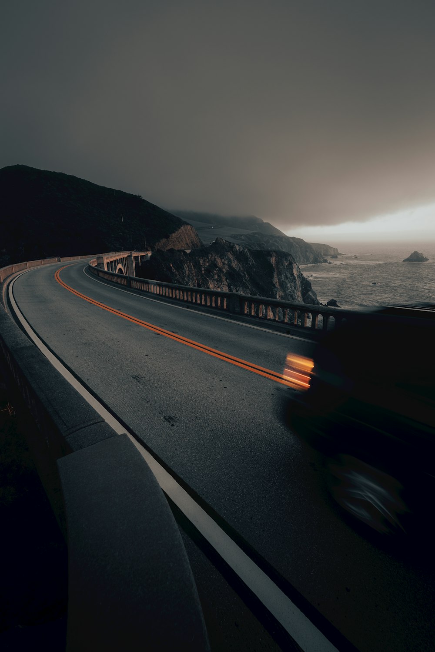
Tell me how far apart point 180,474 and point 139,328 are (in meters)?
6.96

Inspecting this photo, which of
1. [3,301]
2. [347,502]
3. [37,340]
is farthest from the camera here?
[3,301]

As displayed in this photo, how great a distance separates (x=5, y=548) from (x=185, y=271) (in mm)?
59727

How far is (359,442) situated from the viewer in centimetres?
311

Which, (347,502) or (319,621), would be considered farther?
(347,502)

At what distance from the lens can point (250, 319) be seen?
10984 millimetres

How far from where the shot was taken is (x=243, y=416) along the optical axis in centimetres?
453

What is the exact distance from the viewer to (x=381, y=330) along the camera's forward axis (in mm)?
3639

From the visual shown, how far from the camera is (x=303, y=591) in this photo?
7.11ft

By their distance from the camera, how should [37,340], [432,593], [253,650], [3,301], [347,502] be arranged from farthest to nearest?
[3,301] → [37,340] → [347,502] → [432,593] → [253,650]

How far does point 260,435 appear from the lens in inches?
160

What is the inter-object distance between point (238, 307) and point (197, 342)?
3.82 meters

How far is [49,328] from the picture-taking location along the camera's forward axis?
9.81m

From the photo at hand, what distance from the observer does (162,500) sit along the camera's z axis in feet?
6.33

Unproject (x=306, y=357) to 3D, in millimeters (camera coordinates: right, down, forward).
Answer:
(2117, 765, 7082)

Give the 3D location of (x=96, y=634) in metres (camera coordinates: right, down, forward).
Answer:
(-0.50, 1.28, 1.23)

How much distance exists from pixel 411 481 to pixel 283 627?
5.09 ft

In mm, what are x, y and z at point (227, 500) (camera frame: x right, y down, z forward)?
(99, 1765, 2984)

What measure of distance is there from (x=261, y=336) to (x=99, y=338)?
4785 millimetres

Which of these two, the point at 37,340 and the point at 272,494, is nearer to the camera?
the point at 272,494

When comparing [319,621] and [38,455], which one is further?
[38,455]

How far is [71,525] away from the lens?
169cm

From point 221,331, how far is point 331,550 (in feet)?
23.9
